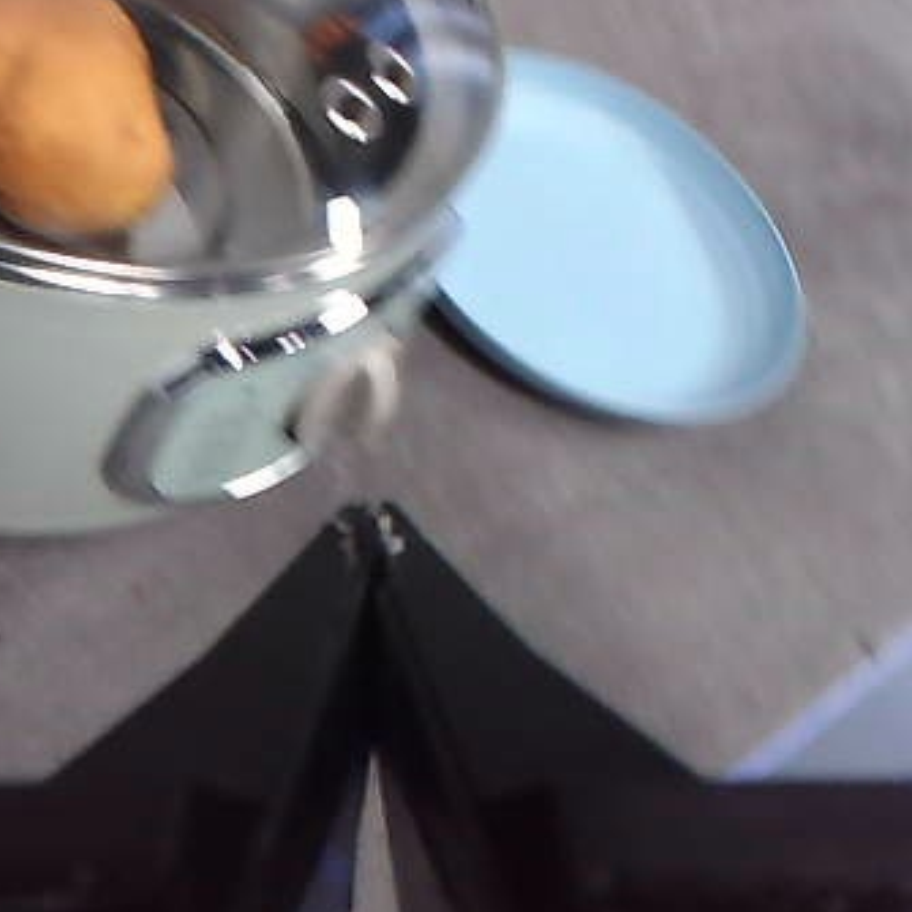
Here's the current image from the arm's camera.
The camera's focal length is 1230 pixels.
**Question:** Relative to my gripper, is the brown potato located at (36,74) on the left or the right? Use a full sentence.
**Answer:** In this image, the brown potato located at (36,74) sits on the gripper's left.

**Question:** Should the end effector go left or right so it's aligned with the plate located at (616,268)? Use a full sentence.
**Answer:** Measured against the claw, the plate located at (616,268) lies right.

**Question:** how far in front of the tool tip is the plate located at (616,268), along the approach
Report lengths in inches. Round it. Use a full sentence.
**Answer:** Ignoring sideways offset, the plate located at (616,268) is ahead of the fingertips along the gripper's pointing direction by 16 in.

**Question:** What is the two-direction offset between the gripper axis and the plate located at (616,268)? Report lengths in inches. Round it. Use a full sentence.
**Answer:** The in-plane displacement from the gripper axis to the plate located at (616,268) amounts to 4 in to the right and 4 in down.

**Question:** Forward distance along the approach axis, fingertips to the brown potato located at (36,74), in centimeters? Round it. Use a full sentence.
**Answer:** Moving straight along its axis, the tool tip reaches the level of the brown potato located at (36,74) after 22 cm.

